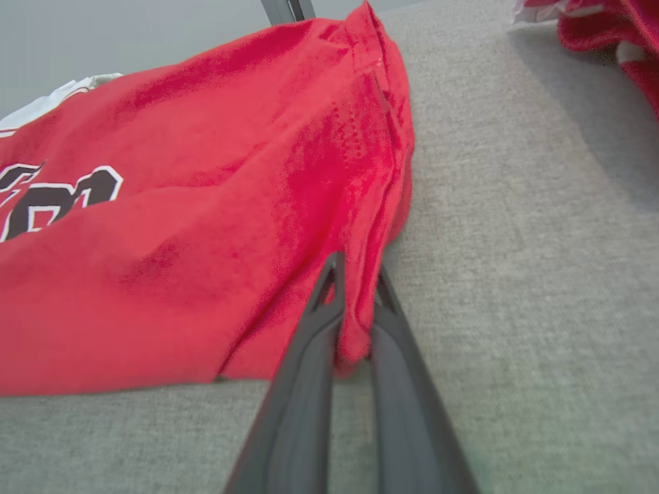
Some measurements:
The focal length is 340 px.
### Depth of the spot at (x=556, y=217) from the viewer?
11 centimetres

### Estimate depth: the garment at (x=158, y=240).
12 centimetres

